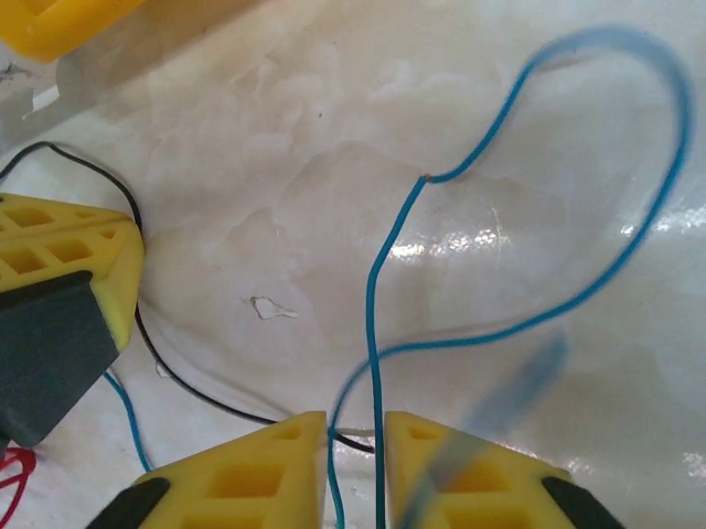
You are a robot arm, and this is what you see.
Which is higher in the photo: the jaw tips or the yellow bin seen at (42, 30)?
the yellow bin seen at (42, 30)
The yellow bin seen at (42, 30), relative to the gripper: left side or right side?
left
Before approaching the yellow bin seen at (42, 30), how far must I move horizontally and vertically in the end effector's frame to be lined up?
left by 8.0cm / up by 8.0cm
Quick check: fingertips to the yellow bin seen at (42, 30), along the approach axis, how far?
5.8cm
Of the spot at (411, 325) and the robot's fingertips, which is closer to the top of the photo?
the spot at (411, 325)
